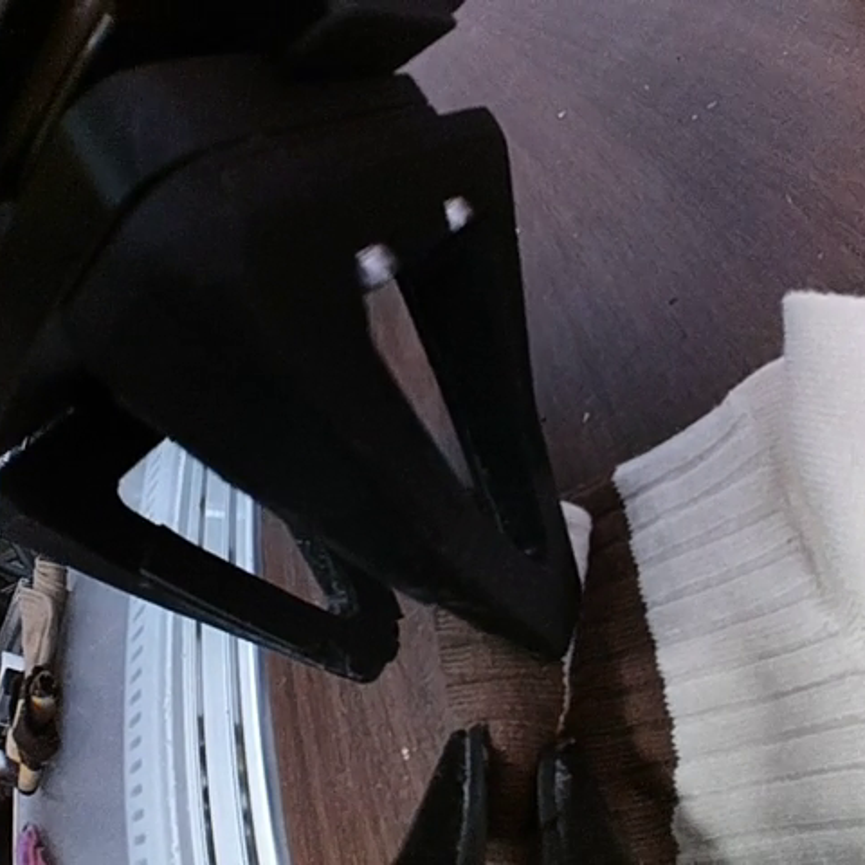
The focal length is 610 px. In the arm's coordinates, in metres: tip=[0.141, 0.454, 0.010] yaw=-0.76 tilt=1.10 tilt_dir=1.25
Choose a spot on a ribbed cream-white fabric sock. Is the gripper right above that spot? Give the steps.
Ribbed cream-white fabric sock: pixel (853, 536)
Going straight down, the gripper lands at: (542, 755)
Gap right in the picture ≈ 0.059 m
Gap up in the picture ≈ 0.025 m
Picture right, in the arm's axes = (cos(yaw), sin(yaw)) = (cos(-0.76), sin(-0.76)) = (0.725, -0.689)
Picture up, in the arm's axes = (-sin(yaw), cos(yaw)) = (0.689, 0.725)
Move = gap right × picture right + gap up × picture up = 0.059 × (0.725, -0.689) + 0.025 × (0.689, 0.725) = (0.060, -0.023) m
Goal = tip + move = (0.141, 0.454) + (0.060, -0.023) = (0.201, 0.431) m
Distance to move = √(0.060² + (-0.023)²) = 0.064 m
Lined up (within 0.02 m)? 0.064 ≥ 0.02, so no
